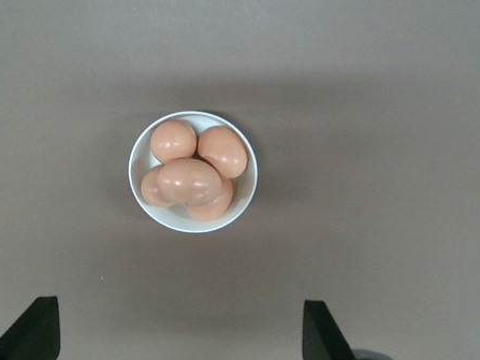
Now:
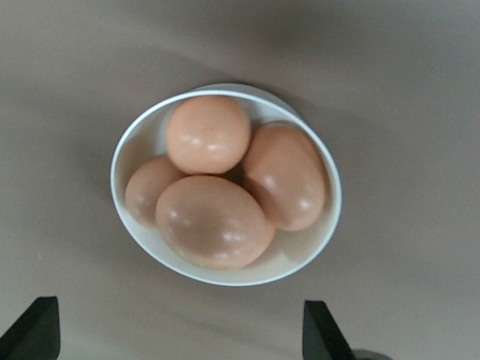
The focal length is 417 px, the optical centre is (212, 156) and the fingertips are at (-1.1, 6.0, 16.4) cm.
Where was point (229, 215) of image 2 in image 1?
[196, 173]
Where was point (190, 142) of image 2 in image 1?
[164, 146]
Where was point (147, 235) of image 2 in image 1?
[162, 215]
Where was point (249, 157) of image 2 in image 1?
[199, 147]
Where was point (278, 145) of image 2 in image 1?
[213, 135]
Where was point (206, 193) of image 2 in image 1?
[180, 166]
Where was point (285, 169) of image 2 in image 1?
[219, 146]
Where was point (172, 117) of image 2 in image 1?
[152, 138]
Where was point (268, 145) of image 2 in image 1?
[207, 137]
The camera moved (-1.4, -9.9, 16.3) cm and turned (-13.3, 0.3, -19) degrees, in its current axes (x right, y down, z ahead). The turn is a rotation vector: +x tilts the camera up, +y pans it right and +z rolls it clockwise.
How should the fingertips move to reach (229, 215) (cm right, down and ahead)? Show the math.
In image 1: (196, 173)
Lens distortion: small
Without the rotation = (196, 173) rotated by (13.3, -0.3, 19) degrees = (205, 70)
Parallax in y = 70 − 215 = -145 px
Pixels from centre = 70 − 156 = -86 px
Depth = (focal length × move down − pixels from centre × move ahead) / parallax = (417 × (-9.9) − (-86) × 16.3) / (-145) = (-4128.3 − (-1401.8)) / (-145) = -2726.5 / (-145) = 18.8 cm
Right of the camera = (x − centre x) × depth / focal length = (229 − 212) × 18.8 / 417 = 0.8 cm
Down from the camera = (y − centre y) × depth / focal length = (215 − 156) × 18.8 / 417 = 2.7 cm
From the fingertips = (right, down, depth) − fingertips = (0.8, 2.7, 18.8) − (-1.1, 6.0, 16.4) = (1.9, -3.3, 2.4) cm
Is that point where the fingertips would close? no
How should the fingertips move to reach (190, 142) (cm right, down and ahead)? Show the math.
In image 1: (164, 146)
Lens distortion: small
Without the rotation = (164, 146) rotated by (13.3, -0.3, 19) degrees = (182, 32)
Parallax in y = 32 − 142 = -110 px
Pixels from centre = 32 − 156 = -124 px
Depth = (focal length × move down − pixels from centre × move ahead) / parallax = (417 × (-9.9) − (-124) × 16.3) / (-110) = (-4128.3 − (-2021.2)) / (-110) = -2107.1 / (-110) = 19.2 cm
Right of the camera = (x − centre x) × depth / focal length = (190 − 212) × 19.2 / 417 = -1.0 cm
Down from the camera = (y − centre y) × depth / focal length = (142 − 156) × 19.2 / 417 = -0.6 cm
From the fingertips = (right, down, depth) − fingertips = (-1.0, -0.6, 19.2) − (-1.1, 6.0, 16.4) = (0.1, -6.6, 2.8) cm
Is that point where the fingertips would close? no
